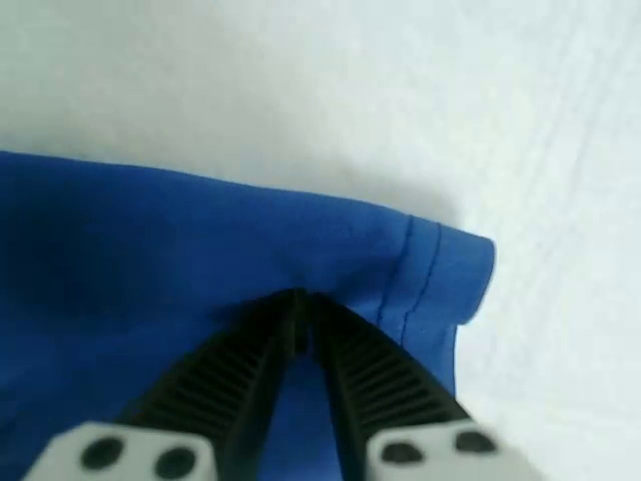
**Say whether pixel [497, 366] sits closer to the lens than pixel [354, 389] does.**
no

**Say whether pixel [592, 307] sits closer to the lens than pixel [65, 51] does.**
no

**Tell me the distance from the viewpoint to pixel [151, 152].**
about 11.4 cm

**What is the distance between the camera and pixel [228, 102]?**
about 10.9 cm

